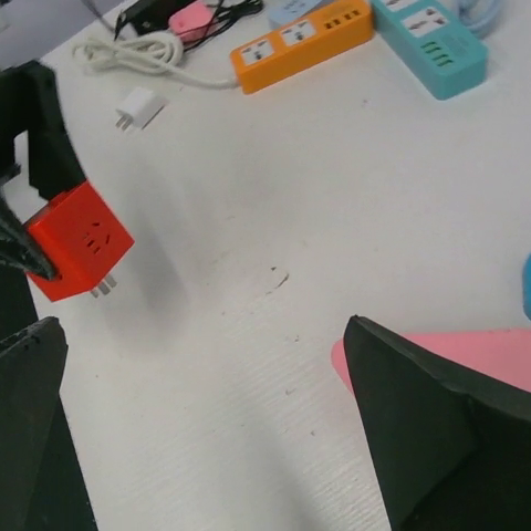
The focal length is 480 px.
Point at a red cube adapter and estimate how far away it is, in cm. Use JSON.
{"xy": [81, 237], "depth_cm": 33.2}
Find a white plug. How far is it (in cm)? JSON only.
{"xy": [143, 102], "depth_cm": 58.3}
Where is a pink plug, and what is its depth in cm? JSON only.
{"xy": [195, 27], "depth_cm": 63.2}
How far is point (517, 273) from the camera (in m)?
0.356
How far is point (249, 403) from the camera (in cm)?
38.1
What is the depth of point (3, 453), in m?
0.104
